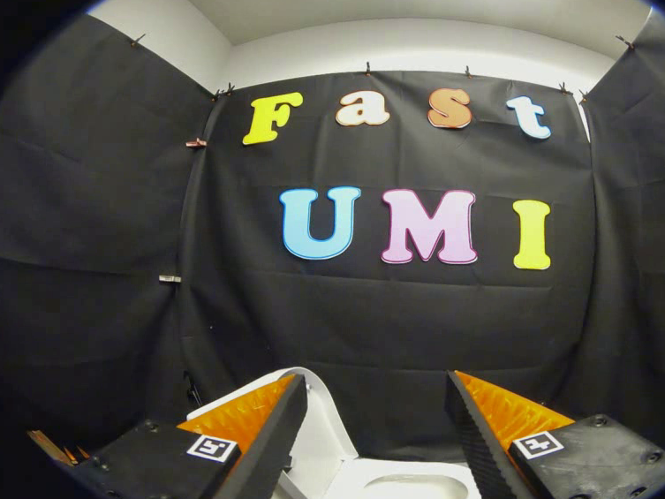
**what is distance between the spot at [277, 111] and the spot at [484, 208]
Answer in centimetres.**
About 124.1cm.

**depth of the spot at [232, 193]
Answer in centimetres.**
About 129.8cm.

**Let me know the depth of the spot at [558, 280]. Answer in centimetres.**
About 91.5cm.

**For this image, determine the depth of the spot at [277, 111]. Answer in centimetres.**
About 145.4cm.

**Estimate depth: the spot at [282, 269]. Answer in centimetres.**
About 114.5cm.

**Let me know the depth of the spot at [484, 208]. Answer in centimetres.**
About 107.2cm.

